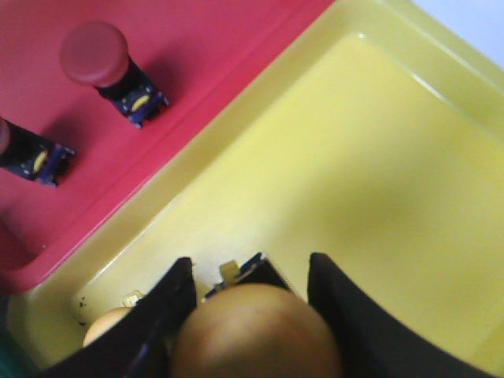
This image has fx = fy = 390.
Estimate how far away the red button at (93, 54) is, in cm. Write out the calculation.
Actual size ~ 3.6 cm
Edge pixels: (60, 54), (127, 54)
Size in pixels = 127 - 60 = 67 px
Depth = focal length * actual size / size in pixels = 390 * 3.6 / 67 = 21.0 cm
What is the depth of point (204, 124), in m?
0.248
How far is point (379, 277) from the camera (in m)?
0.246
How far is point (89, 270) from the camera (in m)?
0.255
